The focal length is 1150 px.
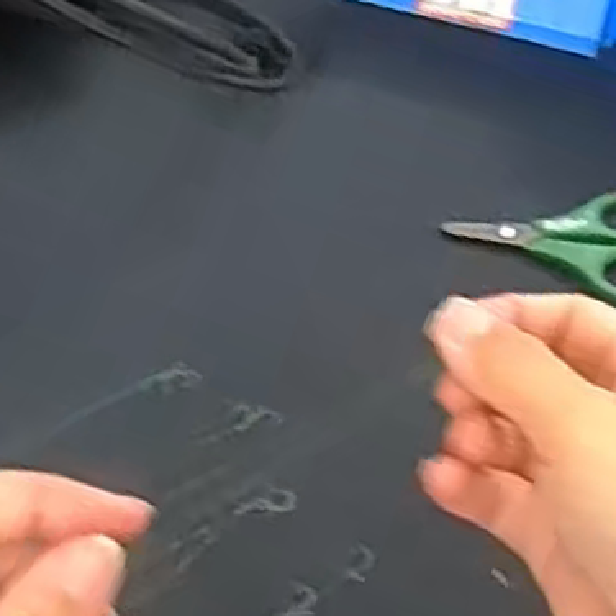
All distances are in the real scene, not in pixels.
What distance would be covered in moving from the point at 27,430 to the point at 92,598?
28.8 cm

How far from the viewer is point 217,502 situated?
1.387 ft

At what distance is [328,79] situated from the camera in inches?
23.25

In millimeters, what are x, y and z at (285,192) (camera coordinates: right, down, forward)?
(-11, -61, 605)

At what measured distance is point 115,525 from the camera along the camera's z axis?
0.291m

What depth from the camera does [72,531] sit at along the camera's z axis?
29.0 cm

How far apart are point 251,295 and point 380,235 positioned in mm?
78

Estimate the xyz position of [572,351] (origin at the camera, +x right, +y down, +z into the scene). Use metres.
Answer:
(0.075, 0.012, 0.322)

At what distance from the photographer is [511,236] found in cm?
48.5

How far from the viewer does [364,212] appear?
24.42 inches

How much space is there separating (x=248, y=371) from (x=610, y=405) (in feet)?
1.162

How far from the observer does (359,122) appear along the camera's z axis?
1.982 feet

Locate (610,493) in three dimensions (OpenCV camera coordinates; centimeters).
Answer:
(7.2, 4.4, 27.2)

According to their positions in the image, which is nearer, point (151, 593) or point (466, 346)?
point (466, 346)

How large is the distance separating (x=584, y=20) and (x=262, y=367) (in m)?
0.245

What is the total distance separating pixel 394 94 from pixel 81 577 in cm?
37.8

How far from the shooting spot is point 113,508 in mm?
292

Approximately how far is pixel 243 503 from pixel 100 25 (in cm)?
20.4

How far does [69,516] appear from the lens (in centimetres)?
29.1

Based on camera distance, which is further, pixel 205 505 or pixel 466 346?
pixel 205 505
